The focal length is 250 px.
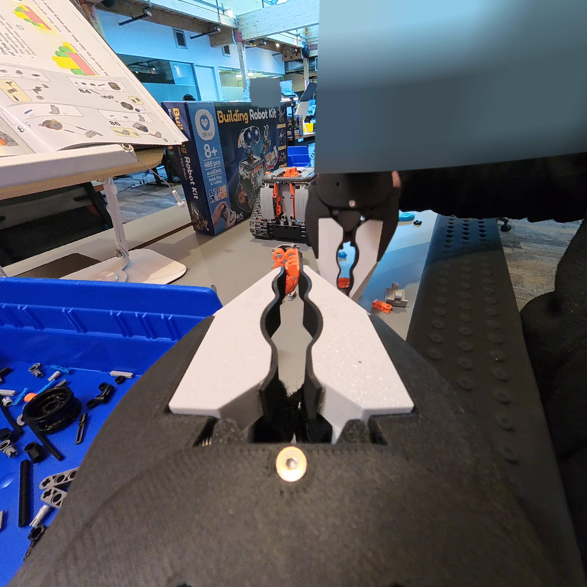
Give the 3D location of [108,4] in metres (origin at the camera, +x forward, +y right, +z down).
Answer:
(4.725, -3.546, -5.551)

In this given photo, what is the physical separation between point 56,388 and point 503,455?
0.340 metres

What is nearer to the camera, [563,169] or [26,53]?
[563,169]

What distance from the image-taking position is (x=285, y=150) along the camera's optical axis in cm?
65.2

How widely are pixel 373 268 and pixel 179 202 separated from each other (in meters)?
0.513

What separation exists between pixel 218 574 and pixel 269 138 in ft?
2.231

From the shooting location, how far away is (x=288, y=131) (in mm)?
3013

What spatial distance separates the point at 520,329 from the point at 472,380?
0.309 ft

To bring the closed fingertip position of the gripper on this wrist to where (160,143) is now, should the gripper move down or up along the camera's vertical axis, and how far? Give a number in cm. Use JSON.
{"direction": "up", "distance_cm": 20.2}

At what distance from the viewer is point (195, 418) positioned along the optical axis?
2.41 inches

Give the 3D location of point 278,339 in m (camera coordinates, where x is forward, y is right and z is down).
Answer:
(0.274, -0.016, 0.051)

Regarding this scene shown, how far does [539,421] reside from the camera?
0.170m

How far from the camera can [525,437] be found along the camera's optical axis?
0.163 metres

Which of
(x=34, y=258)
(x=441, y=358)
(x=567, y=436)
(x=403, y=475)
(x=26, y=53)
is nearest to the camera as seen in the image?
(x=403, y=475)

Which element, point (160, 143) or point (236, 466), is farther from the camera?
point (160, 143)

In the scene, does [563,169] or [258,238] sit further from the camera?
[258,238]

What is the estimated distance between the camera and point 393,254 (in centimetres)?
41.6

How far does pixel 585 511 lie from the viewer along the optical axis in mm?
139

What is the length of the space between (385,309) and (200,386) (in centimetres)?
26.7

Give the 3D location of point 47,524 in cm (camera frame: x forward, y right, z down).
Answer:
(15.4, -15.3, 14.4)

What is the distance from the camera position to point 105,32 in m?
4.871

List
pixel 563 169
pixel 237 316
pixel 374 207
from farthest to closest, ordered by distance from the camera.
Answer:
pixel 563 169
pixel 374 207
pixel 237 316

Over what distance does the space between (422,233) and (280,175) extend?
291mm

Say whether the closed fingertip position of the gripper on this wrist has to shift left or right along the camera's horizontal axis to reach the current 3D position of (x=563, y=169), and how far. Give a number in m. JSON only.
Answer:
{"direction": "right", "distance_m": 0.306}

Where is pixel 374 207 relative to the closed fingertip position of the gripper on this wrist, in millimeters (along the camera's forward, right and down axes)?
(89, 79, -69)

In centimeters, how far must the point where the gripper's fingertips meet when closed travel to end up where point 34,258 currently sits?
60.2

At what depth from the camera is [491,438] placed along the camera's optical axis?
0.164 metres
